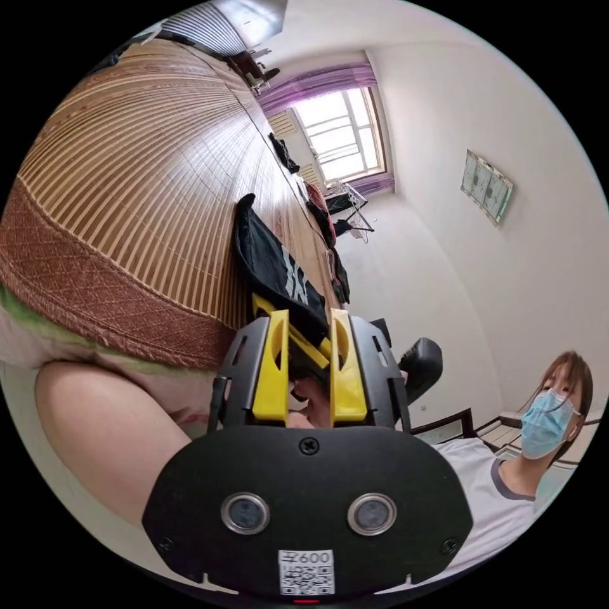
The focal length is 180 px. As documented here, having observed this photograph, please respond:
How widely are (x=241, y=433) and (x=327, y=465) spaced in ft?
0.10

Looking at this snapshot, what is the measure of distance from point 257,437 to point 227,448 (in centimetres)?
1.1

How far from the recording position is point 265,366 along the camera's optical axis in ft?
0.26

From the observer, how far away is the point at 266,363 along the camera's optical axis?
82 mm

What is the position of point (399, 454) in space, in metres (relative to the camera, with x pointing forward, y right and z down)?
(0.041, 0.029, 0.046)

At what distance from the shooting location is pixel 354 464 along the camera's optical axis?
40mm

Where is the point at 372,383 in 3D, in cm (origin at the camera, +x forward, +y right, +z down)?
(7.2, 2.9, 3.2)

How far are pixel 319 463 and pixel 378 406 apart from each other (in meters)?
0.03

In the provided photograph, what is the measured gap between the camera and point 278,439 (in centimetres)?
4.7

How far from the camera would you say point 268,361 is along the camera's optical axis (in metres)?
0.08

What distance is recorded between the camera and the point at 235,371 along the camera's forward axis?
77 millimetres

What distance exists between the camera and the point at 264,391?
0.231 feet

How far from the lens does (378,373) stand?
0.08 m

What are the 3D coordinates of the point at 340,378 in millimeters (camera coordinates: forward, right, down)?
(75, 15, 30)

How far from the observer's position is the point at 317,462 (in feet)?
0.14
